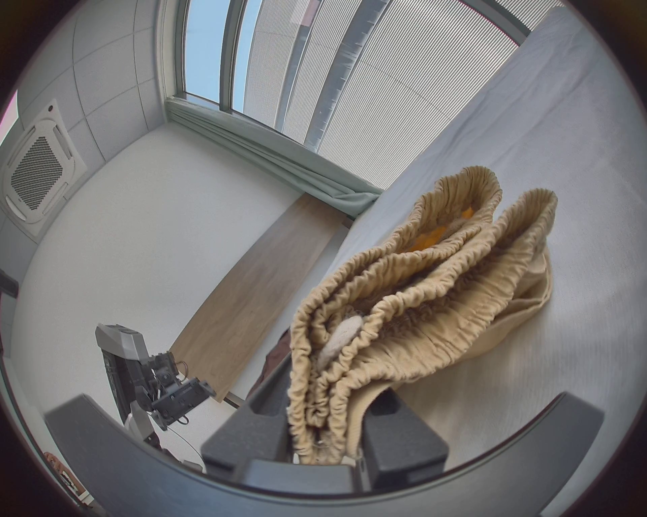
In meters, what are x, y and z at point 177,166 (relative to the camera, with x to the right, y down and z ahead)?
(-1.277, -0.812, 1.143)

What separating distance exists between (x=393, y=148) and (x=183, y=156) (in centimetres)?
174.8

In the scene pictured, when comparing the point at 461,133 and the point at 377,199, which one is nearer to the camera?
the point at 461,133

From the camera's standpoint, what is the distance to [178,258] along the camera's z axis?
90.7cm

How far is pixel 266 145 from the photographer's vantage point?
44.31 inches

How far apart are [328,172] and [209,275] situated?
3.329 ft

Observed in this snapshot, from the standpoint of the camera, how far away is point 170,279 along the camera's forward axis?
84.5cm

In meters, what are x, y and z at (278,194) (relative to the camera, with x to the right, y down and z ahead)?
(-0.358, -0.516, 1.327)

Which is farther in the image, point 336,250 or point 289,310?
point 336,250

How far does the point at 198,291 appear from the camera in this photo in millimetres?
880

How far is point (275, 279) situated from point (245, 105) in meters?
1.441

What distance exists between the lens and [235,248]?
105.6 cm

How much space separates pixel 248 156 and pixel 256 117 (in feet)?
1.082

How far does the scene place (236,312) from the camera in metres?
0.875

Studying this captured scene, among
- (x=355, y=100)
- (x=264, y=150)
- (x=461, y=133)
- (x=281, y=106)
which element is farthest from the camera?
(x=264, y=150)

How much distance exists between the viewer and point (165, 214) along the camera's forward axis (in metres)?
0.976

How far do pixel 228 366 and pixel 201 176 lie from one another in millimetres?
1398

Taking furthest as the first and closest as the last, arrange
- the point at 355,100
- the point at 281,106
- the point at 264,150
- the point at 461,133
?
the point at 264,150
the point at 281,106
the point at 355,100
the point at 461,133

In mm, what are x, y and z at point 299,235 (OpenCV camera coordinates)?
(-161, -161, 1185)

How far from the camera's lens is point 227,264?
1000 mm

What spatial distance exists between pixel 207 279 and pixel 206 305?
16.3 cm

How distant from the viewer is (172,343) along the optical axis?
0.709 m

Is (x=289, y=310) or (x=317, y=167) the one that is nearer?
(x=289, y=310)
